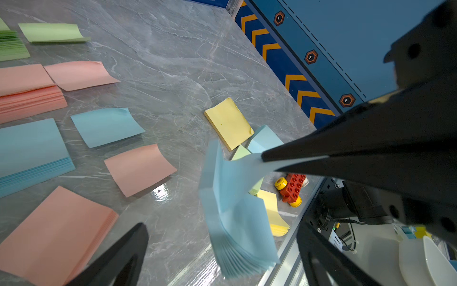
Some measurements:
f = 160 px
Query: What is the lateral distance, with direction, from the gripper tips to the red toy brick car located at column 291, row 187? Tell me briefly.
Result: About 6.0 inches to the right.
Query: find the forward offset of the red toy brick car located at column 291, row 187 from the fingertips along the tool axis
Tell me briefly.
Result: Around 8.2 inches to go.
